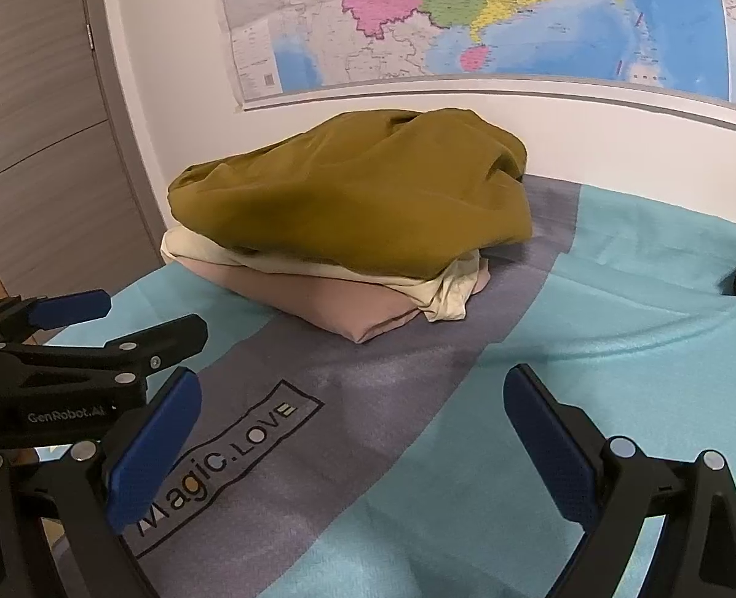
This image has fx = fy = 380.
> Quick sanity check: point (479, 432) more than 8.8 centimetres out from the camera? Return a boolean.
true
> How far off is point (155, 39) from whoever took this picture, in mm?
about 756 millimetres
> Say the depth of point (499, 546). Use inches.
about 6 inches
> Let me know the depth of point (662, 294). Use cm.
about 25 centimetres
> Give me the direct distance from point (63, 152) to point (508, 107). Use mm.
about 1375 millimetres
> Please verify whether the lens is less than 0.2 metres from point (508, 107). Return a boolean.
false
